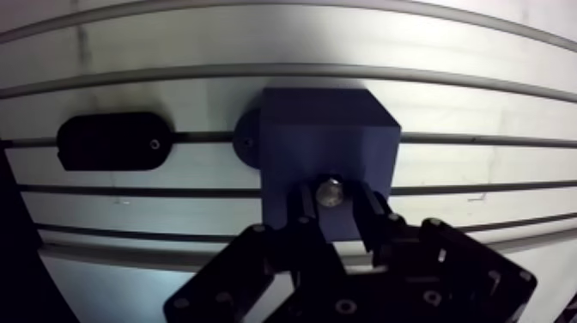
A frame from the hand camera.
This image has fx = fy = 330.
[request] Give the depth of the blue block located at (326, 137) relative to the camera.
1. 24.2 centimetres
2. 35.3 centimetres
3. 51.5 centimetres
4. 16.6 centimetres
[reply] 4
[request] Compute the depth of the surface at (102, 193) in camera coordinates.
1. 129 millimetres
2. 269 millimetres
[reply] 2
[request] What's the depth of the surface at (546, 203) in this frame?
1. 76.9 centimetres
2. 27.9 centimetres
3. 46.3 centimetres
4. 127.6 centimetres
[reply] 2
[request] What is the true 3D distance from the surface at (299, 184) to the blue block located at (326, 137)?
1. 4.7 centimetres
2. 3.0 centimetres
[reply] 2
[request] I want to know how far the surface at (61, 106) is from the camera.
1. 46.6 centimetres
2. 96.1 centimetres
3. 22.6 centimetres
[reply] 3
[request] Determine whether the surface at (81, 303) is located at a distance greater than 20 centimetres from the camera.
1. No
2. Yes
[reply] 2
